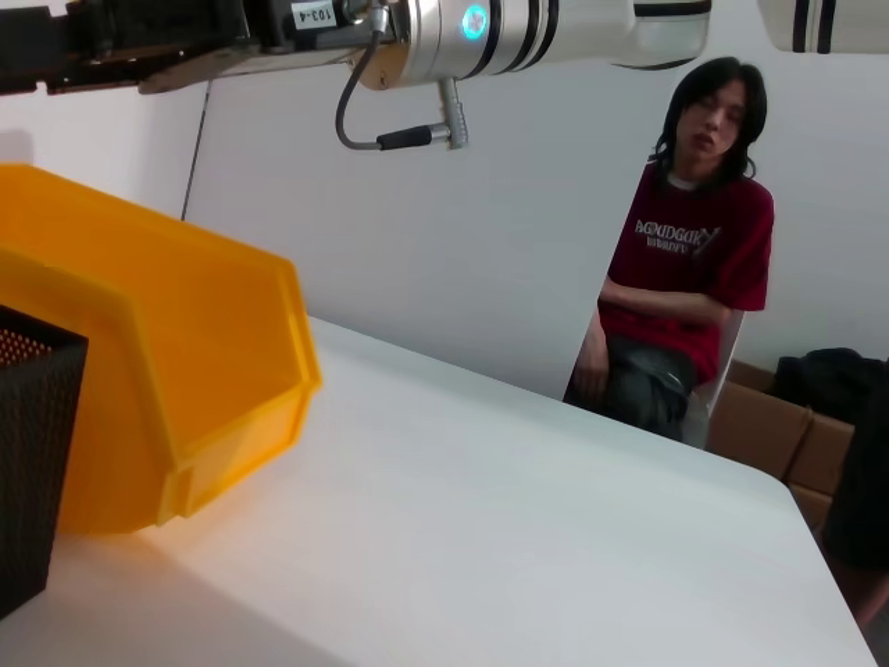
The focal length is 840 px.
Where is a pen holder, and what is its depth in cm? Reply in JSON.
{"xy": [28, 460], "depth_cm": 29.8}
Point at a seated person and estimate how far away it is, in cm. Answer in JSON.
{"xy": [681, 266], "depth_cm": 217.8}
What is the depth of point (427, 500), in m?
0.506
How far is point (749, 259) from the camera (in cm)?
214.0
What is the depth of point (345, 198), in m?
0.794
